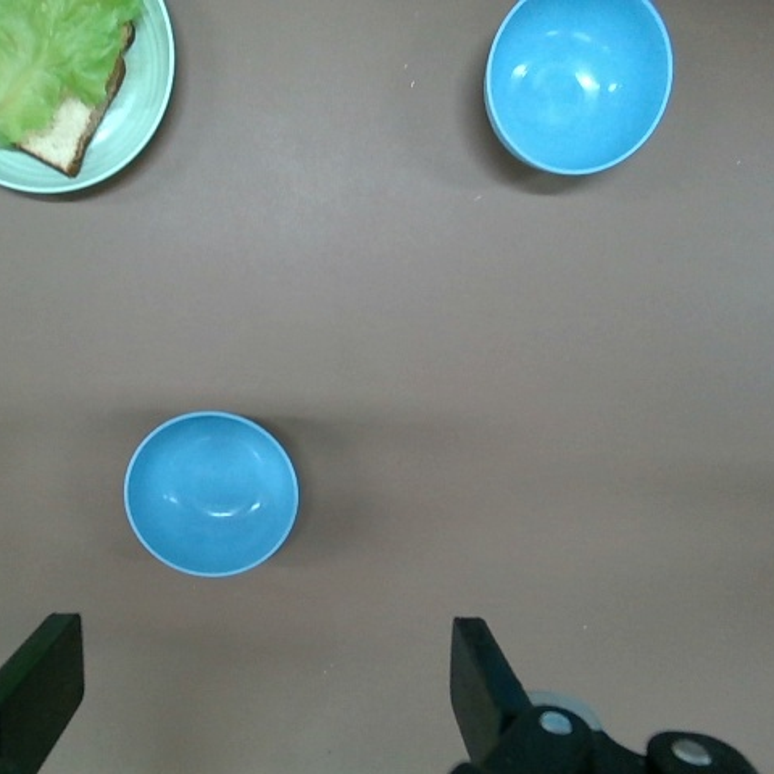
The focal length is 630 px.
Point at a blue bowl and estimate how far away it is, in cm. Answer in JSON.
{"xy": [579, 76], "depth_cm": 47.8}
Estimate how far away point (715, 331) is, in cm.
52.7
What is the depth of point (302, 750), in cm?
58.7
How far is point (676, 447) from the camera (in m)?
0.544
